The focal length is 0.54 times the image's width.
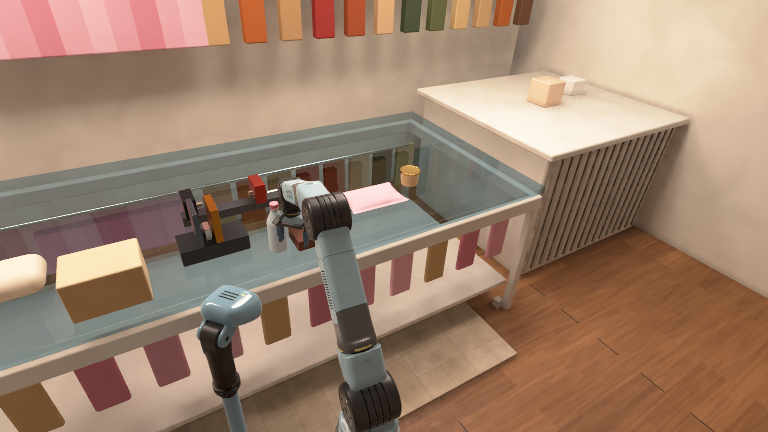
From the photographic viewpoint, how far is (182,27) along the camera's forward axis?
7.968 feet

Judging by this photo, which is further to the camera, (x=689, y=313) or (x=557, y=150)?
(x=689, y=313)

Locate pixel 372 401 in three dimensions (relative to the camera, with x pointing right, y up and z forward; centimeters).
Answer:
(-2.9, -46.3, 106.4)

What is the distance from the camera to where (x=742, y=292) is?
306.0 centimetres

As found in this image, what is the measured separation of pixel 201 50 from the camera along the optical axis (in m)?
2.774

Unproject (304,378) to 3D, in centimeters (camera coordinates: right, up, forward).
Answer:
(-42.5, -87.0, 228.4)

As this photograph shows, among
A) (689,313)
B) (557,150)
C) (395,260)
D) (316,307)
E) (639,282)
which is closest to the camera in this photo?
(316,307)

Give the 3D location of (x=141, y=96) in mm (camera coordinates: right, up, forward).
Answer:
(-1550, 764, 2727)

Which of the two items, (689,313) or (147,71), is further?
(689,313)

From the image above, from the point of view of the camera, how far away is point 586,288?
9.912 ft

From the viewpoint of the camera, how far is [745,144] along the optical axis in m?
2.905

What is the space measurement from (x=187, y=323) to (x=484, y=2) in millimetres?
3182

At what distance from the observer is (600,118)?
304.6cm

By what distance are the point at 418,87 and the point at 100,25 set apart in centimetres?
239.1

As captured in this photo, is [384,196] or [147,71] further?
[147,71]

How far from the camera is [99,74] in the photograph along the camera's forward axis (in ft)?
8.388

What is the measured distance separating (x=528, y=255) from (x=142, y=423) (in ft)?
7.942

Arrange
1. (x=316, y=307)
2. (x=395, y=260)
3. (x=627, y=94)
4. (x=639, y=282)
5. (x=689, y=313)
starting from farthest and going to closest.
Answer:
(x=627, y=94)
(x=639, y=282)
(x=689, y=313)
(x=395, y=260)
(x=316, y=307)

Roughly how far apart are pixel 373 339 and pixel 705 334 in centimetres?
266.3

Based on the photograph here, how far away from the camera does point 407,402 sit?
2.194 metres

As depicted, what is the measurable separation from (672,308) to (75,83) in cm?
404.6

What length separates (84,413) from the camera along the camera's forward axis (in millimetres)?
1851

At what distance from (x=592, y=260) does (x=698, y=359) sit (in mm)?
947
